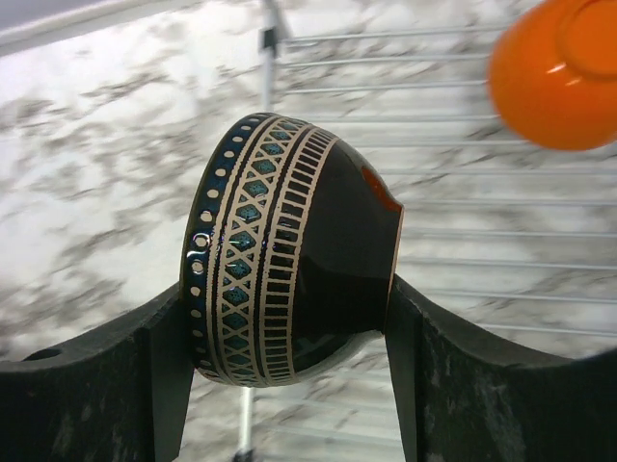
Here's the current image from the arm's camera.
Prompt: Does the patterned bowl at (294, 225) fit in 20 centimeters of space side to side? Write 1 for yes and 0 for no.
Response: 1

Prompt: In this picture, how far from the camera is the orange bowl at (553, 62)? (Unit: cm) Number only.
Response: 24.0

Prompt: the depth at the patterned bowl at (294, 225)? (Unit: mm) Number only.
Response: 111

